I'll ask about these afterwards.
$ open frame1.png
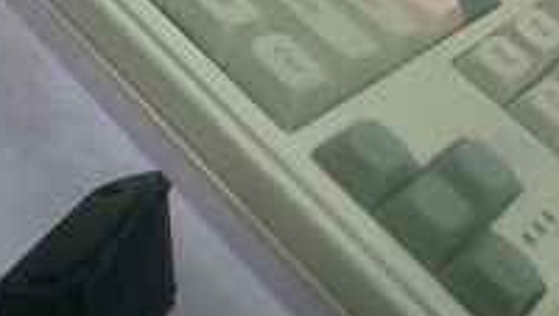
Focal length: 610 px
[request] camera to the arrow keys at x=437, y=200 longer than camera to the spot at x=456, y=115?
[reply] No
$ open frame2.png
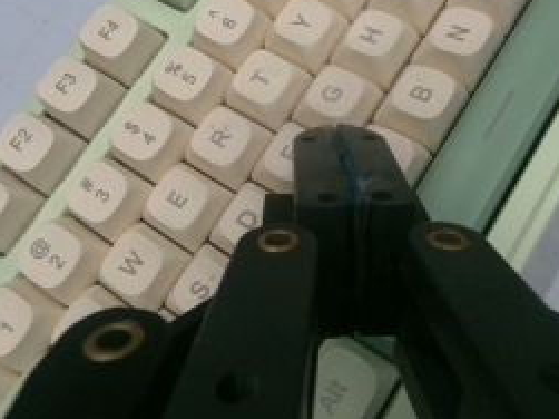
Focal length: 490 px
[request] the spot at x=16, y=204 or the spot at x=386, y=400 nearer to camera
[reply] The spot at x=386, y=400
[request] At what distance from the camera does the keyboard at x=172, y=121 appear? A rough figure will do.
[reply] About 15 cm
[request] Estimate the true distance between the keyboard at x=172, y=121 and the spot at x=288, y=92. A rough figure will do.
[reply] About 4 cm
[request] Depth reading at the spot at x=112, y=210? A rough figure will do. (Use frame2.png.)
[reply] About 14 cm
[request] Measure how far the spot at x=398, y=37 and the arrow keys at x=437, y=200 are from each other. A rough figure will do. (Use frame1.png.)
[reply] About 5 cm
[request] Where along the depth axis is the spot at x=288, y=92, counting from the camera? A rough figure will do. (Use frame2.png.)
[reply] About 15 cm
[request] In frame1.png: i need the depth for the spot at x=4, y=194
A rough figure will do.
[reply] About 14 cm
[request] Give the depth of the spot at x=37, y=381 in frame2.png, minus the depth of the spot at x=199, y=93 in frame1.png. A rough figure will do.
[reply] -9 cm
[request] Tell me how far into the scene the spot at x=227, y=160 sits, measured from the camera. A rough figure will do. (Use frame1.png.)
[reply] About 14 cm
